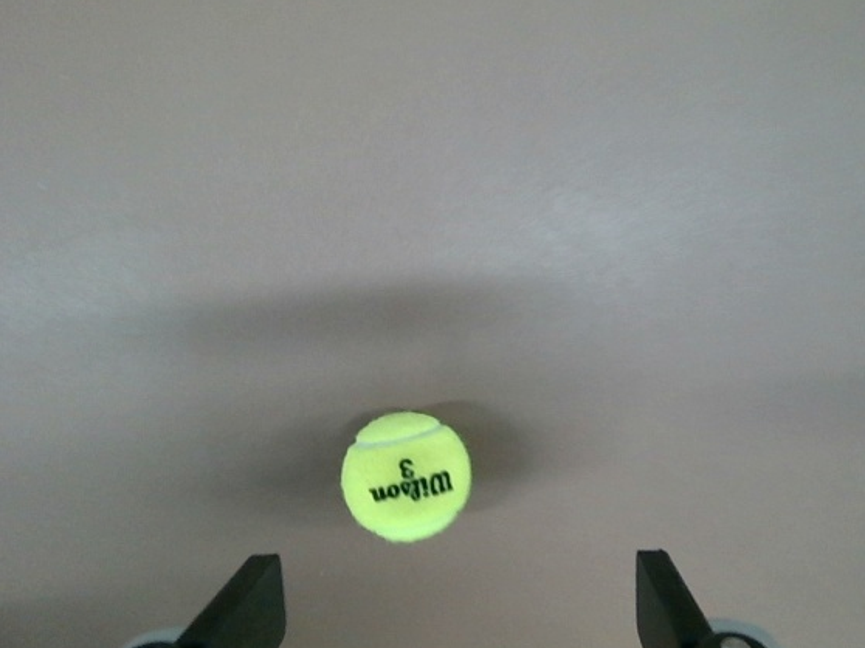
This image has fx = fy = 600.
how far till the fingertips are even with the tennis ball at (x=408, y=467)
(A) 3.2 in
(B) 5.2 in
(B)
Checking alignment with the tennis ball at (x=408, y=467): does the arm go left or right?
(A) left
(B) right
(A)
